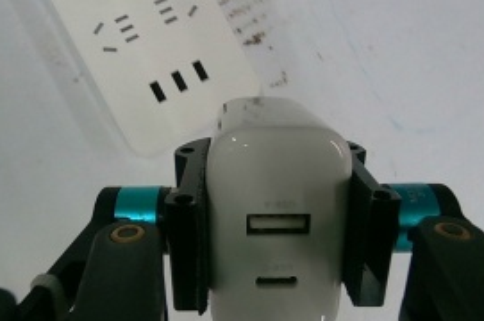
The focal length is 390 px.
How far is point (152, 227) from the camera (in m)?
0.075
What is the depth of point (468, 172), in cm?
28.8
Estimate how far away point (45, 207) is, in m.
0.241
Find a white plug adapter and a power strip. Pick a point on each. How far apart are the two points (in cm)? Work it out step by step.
White plug adapter: at (279, 157), depth ≈ 8.5 cm
Power strip: at (154, 40), depth ≈ 22.5 cm
Difference in the image plane ≈ 9.1 cm
Depth difference = 22.5 − 8.5 = 14.0 cm
Straight-line distance = √(difference in the image plane² + depth difference²) = √(9.1² + 14.0²) = 16.7 cm
